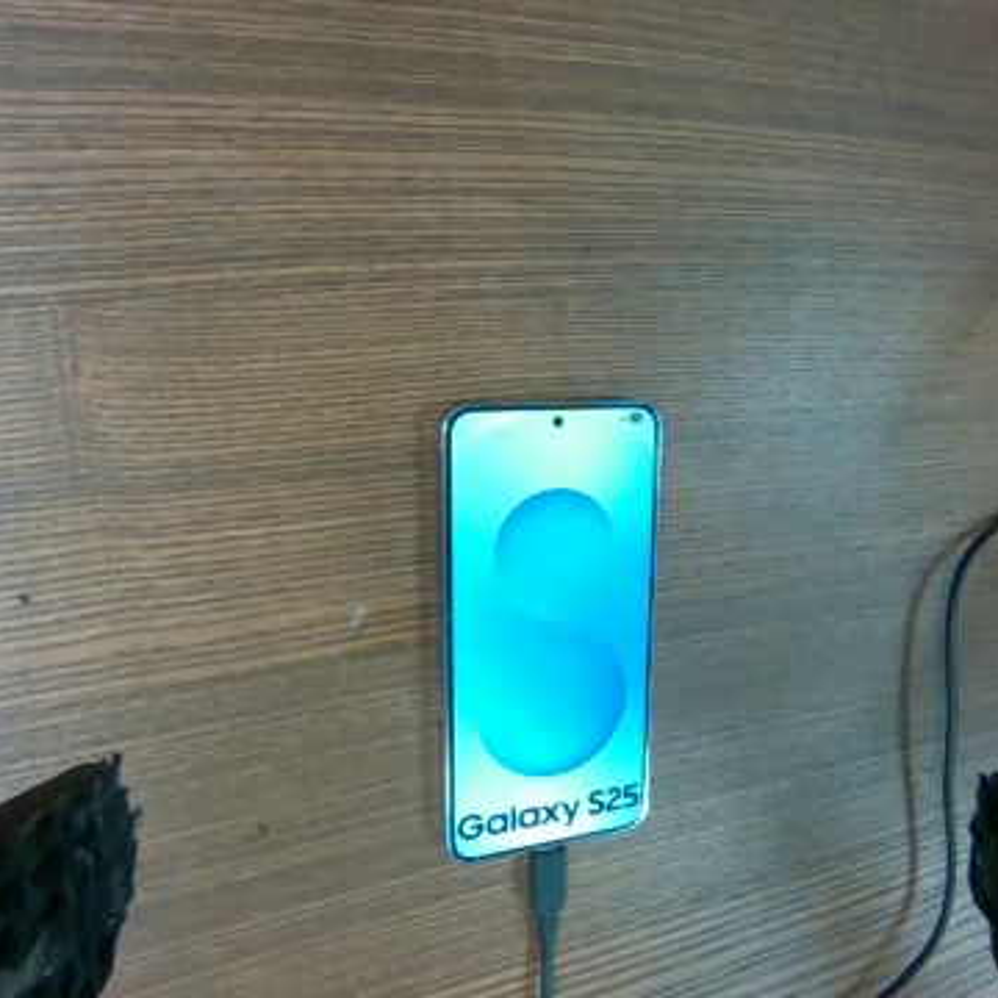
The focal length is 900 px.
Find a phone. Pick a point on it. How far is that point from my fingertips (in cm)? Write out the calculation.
Where the fingertips would meet: pixel (561, 820), depth ≈ 9.5 cm
Phone: pixel (553, 467), depth ≈ 27.3 cm
Ahead = object depth - fingertip depth = 27.3 - 9.5 = 17.8 cm
Right of the fingertips ≈ -0.4 cm
Down from the fingertips ≈ -4.5 cm
Distance = √(ahead² + right² + down²) = √(17.8² + (-0.4)² + (-4.5)²) = 18.4 cm
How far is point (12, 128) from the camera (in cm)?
21.1
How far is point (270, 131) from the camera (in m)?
0.23
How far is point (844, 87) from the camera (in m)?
0.30
